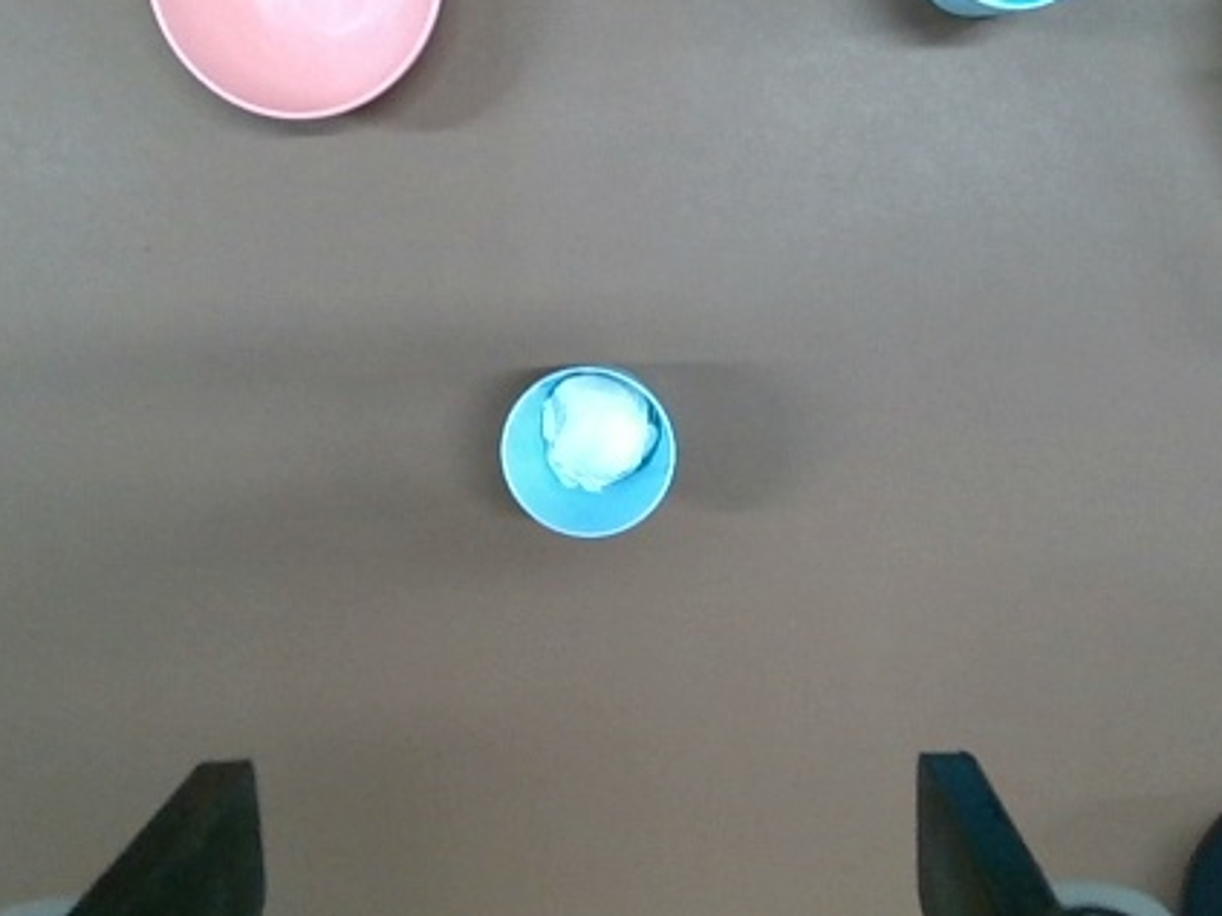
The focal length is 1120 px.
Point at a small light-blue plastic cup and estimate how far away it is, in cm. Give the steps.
Position in the image: (622, 504)
Endpoints: (501, 452), (674, 452)
Span in the image = 674 - 501 = 173 px
Real span ~ 8.4 cm
Depth = focal length * real span / span in the image = 1120 * 8.4 / 173 = 54.4 cm
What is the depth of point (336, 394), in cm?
57.4
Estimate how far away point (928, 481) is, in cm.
56.9
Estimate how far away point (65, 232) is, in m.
0.566
